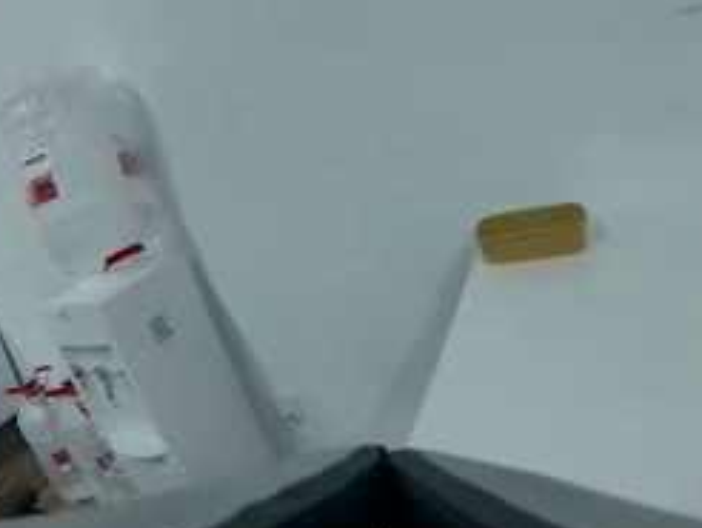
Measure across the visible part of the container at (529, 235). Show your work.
True size ≈ 16.2 cm
Edges: (478, 242), (585, 227)
Size in the image = √((585 − 478)² + (242 − 227)²) = 108 px
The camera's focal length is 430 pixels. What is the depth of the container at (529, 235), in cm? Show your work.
Distance from the camera = focal length × true size / size in the image = 430 × 16.2 / 108 = 64.5 cm
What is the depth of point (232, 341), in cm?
113.3
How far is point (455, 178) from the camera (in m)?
0.790
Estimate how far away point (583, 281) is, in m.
0.528
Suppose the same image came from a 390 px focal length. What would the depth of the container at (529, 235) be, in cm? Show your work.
Distance from the camera = focal length × true size / size in the image = 390 × 16.2 / 108 = 58.5 cm
